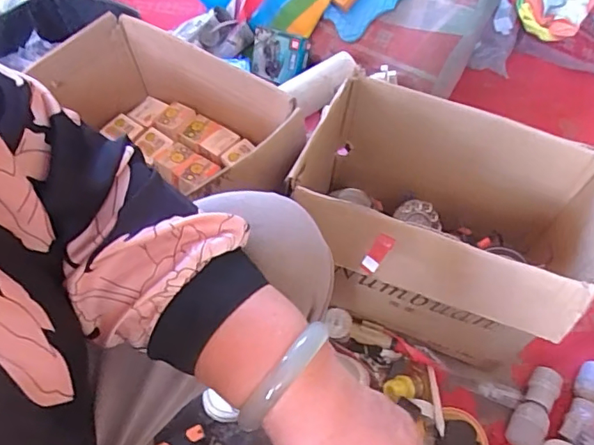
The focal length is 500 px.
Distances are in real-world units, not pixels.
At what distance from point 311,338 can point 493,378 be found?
0.594m

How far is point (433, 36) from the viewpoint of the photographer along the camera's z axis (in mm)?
950

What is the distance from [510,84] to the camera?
1.148 m

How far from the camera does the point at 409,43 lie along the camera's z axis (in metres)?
0.966

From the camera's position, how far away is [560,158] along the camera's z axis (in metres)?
0.648

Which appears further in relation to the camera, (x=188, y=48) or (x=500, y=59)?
(x=500, y=59)

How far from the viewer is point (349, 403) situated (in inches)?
11.39

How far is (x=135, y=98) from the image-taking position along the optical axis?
0.884 meters

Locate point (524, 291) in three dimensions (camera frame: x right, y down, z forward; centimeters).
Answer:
(25.4, 7.7, 55.3)

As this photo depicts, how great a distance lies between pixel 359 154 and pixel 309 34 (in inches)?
16.45

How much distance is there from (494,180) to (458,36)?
375mm

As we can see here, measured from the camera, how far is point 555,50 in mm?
1115

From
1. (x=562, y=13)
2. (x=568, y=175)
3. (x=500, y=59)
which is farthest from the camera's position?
(x=500, y=59)

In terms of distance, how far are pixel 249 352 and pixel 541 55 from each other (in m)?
1.134

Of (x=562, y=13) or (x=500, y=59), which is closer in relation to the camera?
(x=562, y=13)

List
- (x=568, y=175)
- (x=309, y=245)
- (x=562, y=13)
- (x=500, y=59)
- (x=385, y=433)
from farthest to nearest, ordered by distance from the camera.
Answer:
(x=500, y=59) → (x=562, y=13) → (x=568, y=175) → (x=309, y=245) → (x=385, y=433)

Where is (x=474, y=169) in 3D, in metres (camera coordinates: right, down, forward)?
(0.261, -0.078, 0.726)

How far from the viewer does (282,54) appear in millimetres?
1057

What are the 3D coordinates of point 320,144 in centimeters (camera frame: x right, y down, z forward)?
(3.9, -13.0, 83.1)

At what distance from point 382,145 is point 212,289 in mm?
526

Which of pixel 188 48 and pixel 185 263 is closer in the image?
pixel 185 263

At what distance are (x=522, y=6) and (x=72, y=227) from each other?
0.899 metres

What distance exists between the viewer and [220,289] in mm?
310
